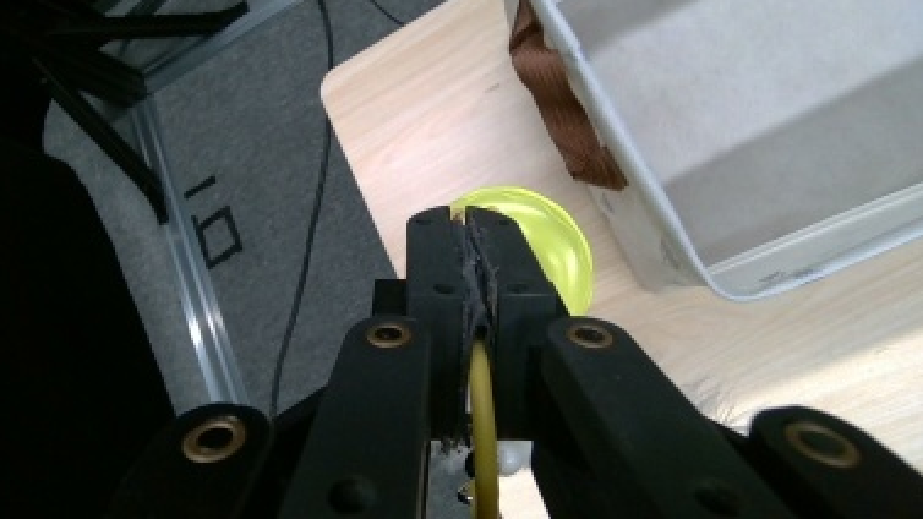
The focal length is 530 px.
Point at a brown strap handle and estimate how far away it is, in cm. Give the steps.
Location: (588, 160)
Endpoints: (514, 22), (602, 185)
Size in the image = √((602 − 514)² + (185 − 22)²) = 185 px
Actual size ≈ 11.0 cm
Distance = focal length × actual size / size in the image = 530 × 11.0 / 185 = 31.5 cm
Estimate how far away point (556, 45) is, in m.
0.284
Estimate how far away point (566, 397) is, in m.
0.068
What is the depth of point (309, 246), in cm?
122.8
